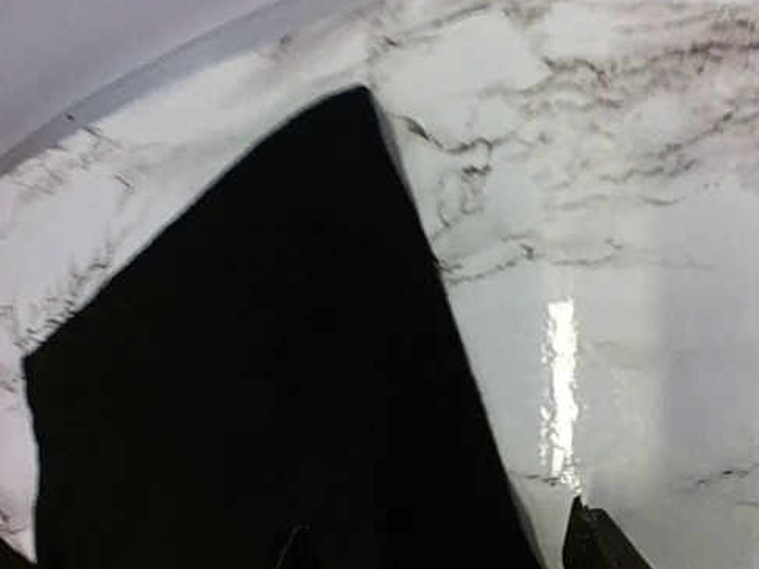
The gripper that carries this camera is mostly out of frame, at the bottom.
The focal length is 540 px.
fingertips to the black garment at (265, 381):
0.068 metres
